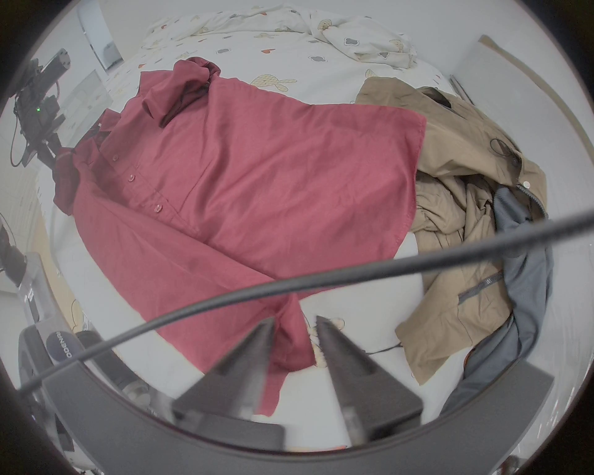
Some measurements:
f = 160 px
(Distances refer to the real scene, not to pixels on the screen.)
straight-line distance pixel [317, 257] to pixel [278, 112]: 204 millimetres
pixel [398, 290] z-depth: 161 millimetres
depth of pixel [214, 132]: 175 millimetres
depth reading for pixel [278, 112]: 188 millimetres
